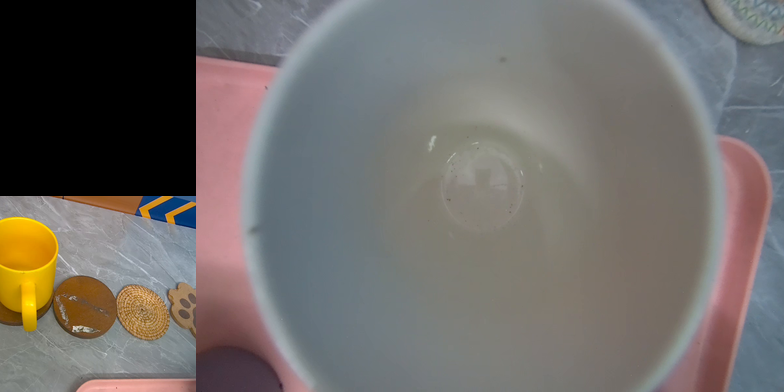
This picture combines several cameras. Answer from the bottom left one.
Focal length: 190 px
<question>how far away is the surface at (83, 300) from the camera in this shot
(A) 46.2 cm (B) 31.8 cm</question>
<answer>B</answer>
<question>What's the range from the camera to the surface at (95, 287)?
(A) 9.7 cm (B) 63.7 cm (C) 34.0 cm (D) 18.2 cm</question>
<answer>C</answer>
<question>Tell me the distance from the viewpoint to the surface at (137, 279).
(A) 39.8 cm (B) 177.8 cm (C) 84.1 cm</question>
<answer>A</answer>
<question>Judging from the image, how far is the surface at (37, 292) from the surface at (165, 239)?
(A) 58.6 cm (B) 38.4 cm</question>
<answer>B</answer>
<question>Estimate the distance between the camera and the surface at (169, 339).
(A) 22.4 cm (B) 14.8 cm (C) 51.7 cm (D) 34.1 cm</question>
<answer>D</answer>
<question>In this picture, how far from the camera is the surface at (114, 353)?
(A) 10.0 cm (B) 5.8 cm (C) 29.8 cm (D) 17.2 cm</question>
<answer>C</answer>
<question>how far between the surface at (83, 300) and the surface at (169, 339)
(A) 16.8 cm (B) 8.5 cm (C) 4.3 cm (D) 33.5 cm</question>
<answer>A</answer>
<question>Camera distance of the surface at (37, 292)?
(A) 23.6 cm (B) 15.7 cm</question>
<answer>A</answer>
